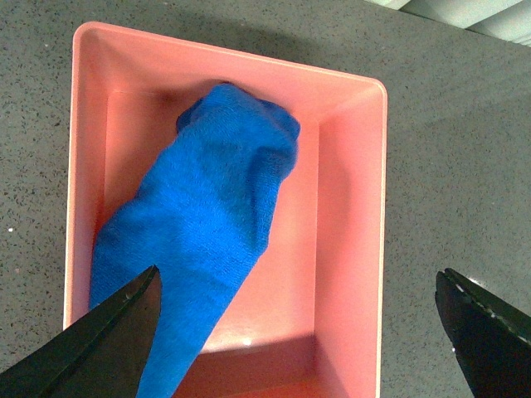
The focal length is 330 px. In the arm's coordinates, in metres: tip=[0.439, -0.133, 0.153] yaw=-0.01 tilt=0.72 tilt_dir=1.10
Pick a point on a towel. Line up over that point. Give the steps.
Towel: at (208, 225)
Where the gripper would land: (197, 252)
Gap right in the picture ≈ 0.008 m
Gap up in the picture ≈ 0.021 m
Picture right, in the arm's axes = (cos(yaw), sin(yaw)) = (cos(-0.01), sin(-0.01)) = (1.000, -0.010)
Picture up, in the arm's axes = (-sin(yaw), cos(yaw)) = (0.010, 1.000)
Move = gap right * picture right + gap up * picture up = 0.008 * (1.000, -0.010) + 0.021 * (0.010, 1.000) = (0.008, 0.021) m
Target = tip + move = (0.439, -0.133) + (0.008, 0.021) = (0.447, -0.112) m
Distance to move = sqrt(0.008^2 + 0.021^2) = 0.022 m
Already lined up (within 0.02 m)? 0.022 >= 0.02, so no
